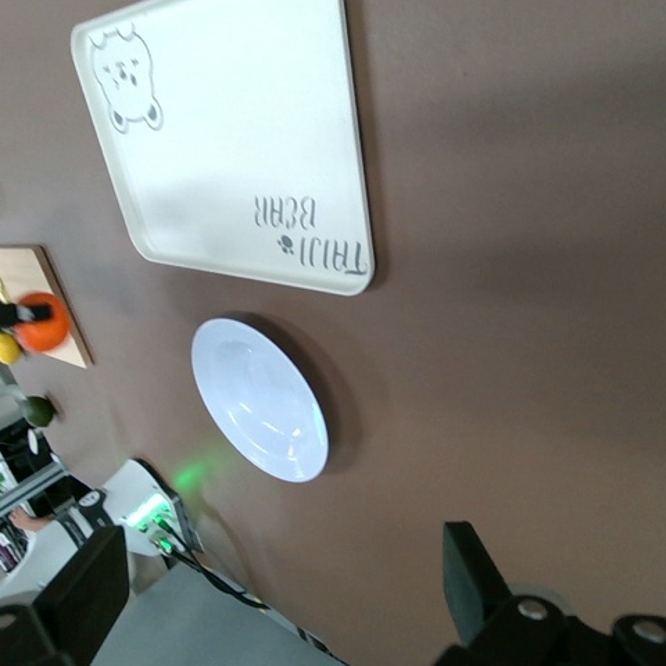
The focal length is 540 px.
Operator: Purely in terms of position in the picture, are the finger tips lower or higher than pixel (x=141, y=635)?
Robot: Higher.
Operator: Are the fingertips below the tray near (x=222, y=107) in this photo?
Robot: Yes.
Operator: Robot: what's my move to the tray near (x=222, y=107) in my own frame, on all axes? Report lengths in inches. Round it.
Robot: 3 inches to the left, 9 inches up, 14 inches forward.
